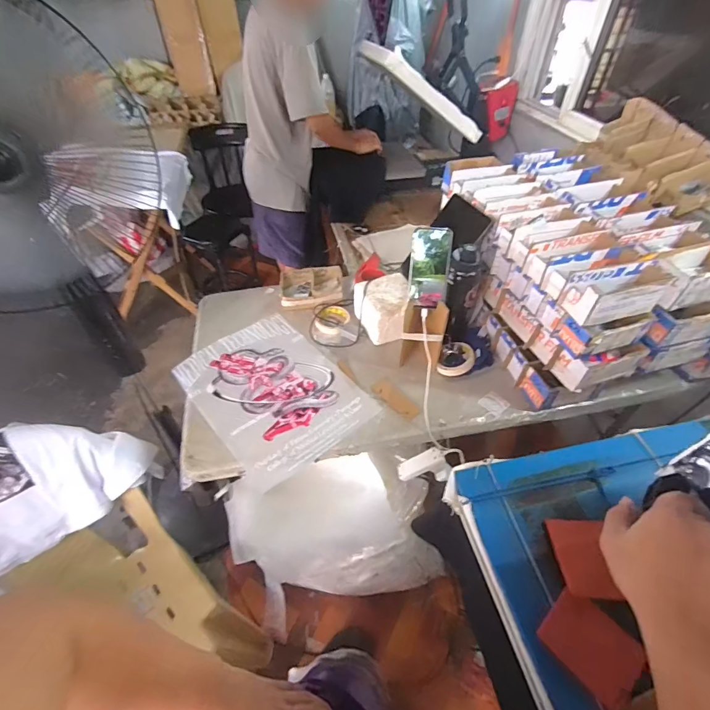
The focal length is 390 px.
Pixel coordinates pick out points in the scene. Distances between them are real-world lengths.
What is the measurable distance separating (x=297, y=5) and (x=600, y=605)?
1794mm

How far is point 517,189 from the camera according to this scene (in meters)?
0.98

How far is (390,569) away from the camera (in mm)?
1178

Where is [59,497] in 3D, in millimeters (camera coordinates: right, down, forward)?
(-644, 312, 852)

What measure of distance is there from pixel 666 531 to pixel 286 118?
1608 millimetres

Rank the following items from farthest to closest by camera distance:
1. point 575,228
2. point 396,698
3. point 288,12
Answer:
point 288,12 → point 396,698 → point 575,228

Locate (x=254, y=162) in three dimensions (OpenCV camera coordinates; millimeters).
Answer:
(-412, -790, 1605)

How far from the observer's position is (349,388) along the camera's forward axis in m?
0.94

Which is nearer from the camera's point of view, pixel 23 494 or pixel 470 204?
pixel 23 494

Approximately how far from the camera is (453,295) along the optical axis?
0.96 meters

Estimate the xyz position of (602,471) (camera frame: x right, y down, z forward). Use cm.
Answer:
(37.2, 17.5, 58.7)

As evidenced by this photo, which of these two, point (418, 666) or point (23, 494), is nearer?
point (23, 494)

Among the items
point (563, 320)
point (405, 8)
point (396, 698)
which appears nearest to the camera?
point (563, 320)

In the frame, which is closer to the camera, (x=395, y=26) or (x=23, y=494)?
(x=23, y=494)

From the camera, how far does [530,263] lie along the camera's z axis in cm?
82.4

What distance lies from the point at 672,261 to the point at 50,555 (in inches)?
57.20

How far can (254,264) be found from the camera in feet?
8.77

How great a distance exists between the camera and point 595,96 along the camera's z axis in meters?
1.48

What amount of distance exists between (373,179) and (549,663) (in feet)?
5.28

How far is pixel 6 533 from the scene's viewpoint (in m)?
0.81

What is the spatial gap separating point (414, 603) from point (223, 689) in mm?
1060

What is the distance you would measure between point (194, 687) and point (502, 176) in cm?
118.9

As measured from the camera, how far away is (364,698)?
1.849ft
